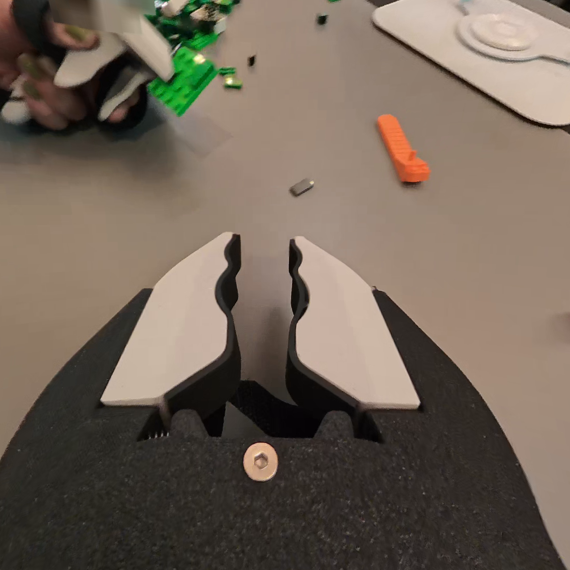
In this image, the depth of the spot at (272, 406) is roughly 15 cm.
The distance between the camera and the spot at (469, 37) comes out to 29 cm.
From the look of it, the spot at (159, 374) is 7 cm from the camera.
